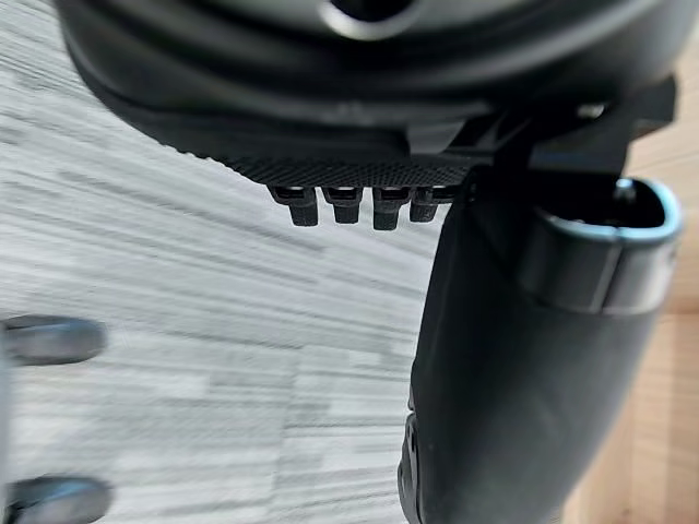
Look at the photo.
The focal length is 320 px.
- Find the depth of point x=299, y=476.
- Close to 644 millimetres.
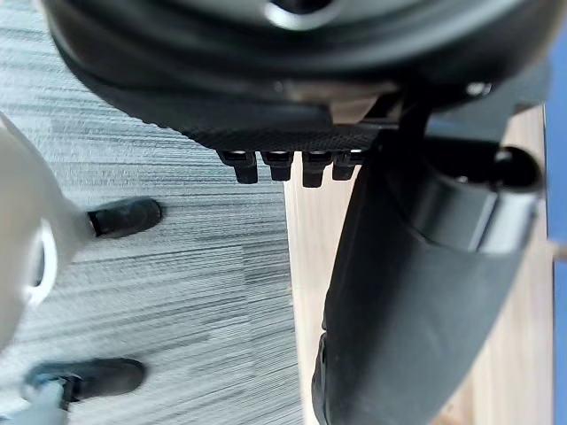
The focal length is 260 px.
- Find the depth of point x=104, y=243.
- Close to 506 millimetres.
